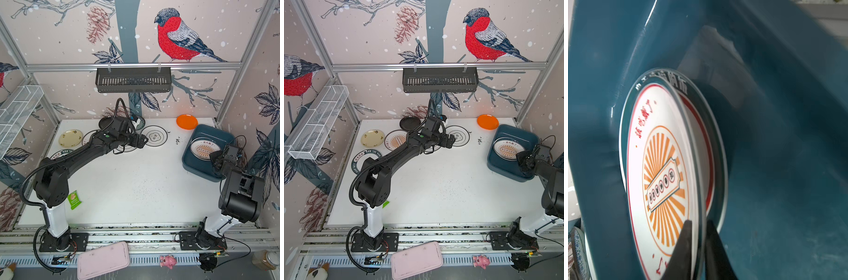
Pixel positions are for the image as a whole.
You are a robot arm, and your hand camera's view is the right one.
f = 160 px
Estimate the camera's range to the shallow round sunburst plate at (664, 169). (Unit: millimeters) 157
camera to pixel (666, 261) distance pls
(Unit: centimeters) 14.6
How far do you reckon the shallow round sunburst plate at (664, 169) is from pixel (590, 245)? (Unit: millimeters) 119
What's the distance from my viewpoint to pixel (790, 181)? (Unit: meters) 0.108
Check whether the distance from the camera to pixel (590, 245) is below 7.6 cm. nope
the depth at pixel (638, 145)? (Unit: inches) 7.6
